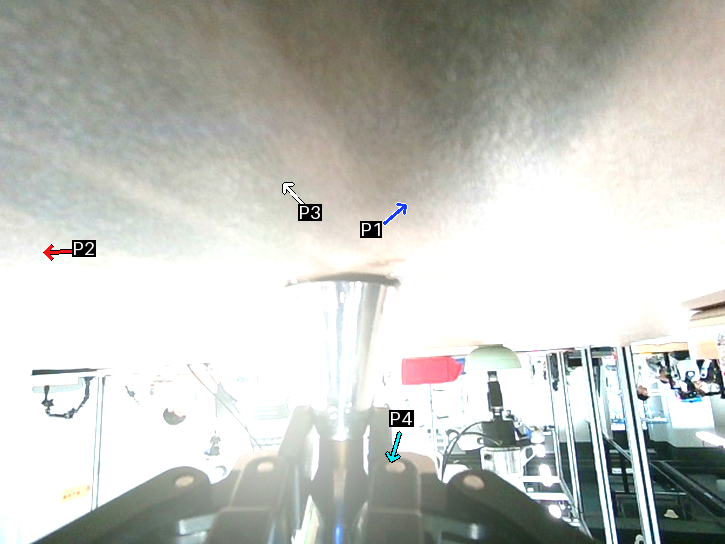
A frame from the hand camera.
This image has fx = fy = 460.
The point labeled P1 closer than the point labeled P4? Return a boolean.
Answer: true
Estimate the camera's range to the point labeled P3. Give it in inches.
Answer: approx. 2.8 inches
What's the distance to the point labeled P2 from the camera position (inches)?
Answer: approx. 3.9 inches
